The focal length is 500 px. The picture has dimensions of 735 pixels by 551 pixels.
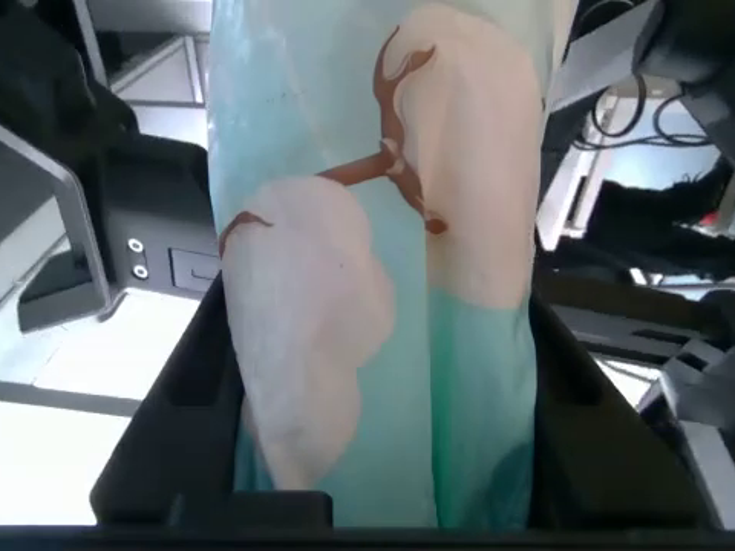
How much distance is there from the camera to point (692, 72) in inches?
20.46

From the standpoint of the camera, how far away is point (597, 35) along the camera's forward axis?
0.496 meters

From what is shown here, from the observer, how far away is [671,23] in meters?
0.484

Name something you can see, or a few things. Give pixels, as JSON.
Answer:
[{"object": "teal-and-cream packet", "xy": [363, 184]}]

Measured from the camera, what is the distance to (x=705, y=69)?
1.683ft

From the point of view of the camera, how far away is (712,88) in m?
0.522

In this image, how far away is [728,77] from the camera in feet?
1.656
